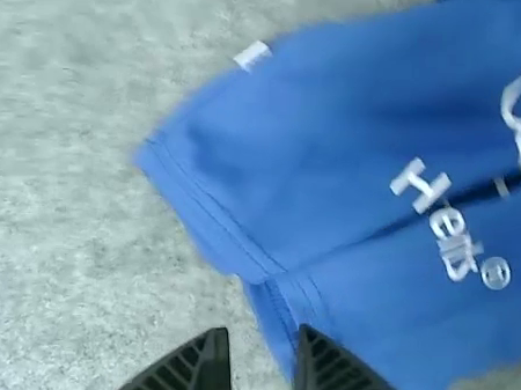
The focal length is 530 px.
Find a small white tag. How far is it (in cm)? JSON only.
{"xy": [251, 53], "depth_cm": 21.5}
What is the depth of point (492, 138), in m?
0.216
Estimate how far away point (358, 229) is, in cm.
21.8
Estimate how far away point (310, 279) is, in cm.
22.0
